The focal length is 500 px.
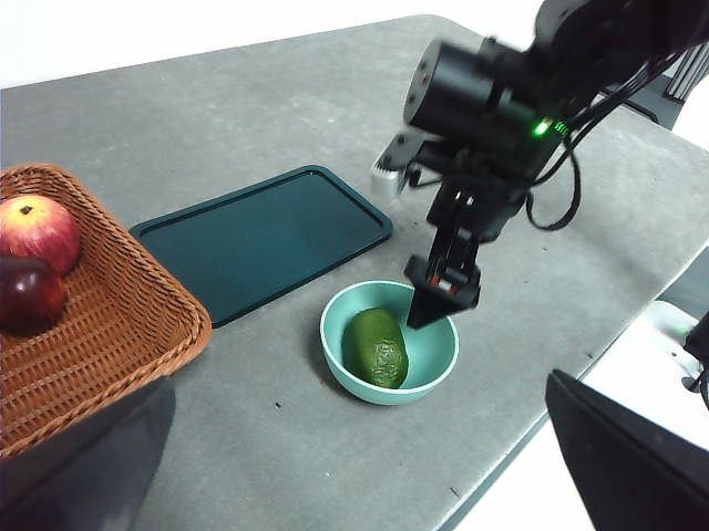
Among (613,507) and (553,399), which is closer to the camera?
(613,507)

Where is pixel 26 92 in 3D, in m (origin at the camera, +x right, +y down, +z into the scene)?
(-0.473, -0.244, 0.707)

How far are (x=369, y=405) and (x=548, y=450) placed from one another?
0.160m

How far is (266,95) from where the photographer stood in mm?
808

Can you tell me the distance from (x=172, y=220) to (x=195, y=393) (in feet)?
0.726

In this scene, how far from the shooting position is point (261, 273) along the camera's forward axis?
0.527 meters

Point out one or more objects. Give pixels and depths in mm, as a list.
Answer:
- dark maroon fruit (23,298): 395 mm
- dark flat tray (260,238): 566 mm
- wicker basket (123,321): 450 mm
- teal bowl (445,352): 440 mm
- dark green avocado (377,346): 427 mm

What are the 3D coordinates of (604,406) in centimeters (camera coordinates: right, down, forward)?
(4.8, 2.8, 10.0)

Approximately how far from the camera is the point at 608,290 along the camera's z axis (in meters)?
0.596

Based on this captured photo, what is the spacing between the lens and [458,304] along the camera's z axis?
42.2 cm

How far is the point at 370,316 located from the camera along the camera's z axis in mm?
451

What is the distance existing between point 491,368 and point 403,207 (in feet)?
0.820

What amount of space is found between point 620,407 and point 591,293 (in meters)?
0.531

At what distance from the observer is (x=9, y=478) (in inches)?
3.09

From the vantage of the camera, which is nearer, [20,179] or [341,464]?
[341,464]

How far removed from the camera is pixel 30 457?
0.278 ft

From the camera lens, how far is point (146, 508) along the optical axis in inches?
14.02

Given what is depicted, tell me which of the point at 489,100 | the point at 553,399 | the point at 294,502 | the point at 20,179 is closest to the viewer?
the point at 553,399
